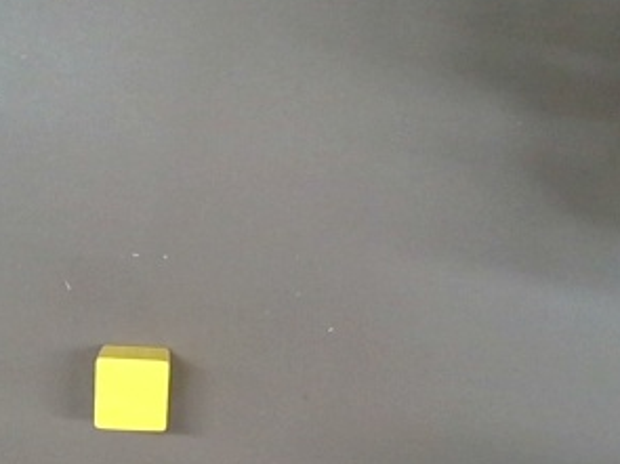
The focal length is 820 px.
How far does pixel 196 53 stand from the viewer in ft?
1.890

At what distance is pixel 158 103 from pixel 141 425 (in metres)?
0.225

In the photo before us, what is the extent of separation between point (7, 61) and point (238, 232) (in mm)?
202

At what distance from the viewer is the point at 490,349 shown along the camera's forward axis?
0.612 metres

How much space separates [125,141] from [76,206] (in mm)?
58

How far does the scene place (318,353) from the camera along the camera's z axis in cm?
59.7

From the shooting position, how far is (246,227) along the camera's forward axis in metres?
0.586

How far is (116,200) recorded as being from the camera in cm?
57.4

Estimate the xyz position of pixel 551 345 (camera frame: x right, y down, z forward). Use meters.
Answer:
(0.174, 0.084, 0.617)

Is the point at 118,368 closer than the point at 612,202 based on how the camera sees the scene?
Yes

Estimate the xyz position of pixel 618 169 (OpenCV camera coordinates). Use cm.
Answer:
(21.6, -4.3, 61.6)

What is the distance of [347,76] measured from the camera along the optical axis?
0.590 meters

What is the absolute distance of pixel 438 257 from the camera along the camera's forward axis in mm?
604

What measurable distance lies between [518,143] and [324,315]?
18.2cm

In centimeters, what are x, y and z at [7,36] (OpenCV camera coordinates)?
(-21.2, -13.7, 55.9)

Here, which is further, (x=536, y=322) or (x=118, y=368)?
(x=536, y=322)

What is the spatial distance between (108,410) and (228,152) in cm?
20.0

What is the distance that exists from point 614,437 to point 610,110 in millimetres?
239

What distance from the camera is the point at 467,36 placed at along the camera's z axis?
0.598m

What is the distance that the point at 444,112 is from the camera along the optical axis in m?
0.599
